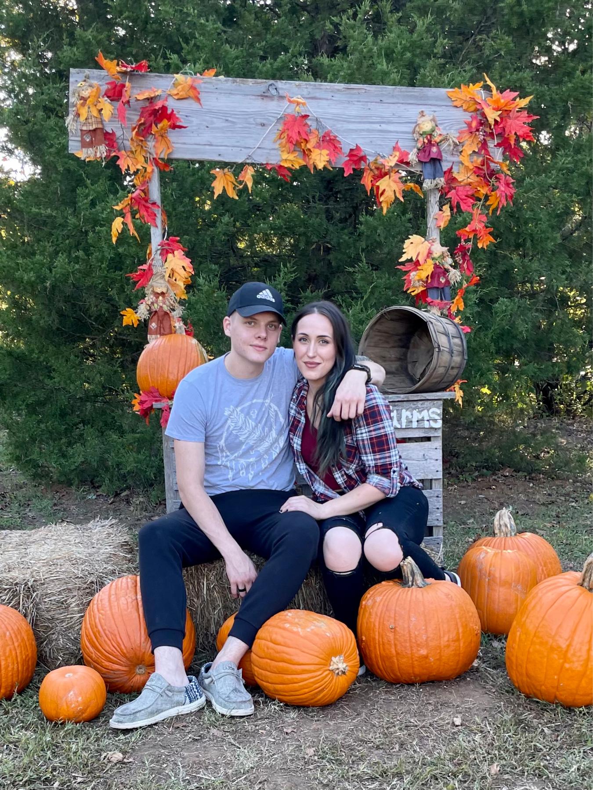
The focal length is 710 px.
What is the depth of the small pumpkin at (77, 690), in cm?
223.6
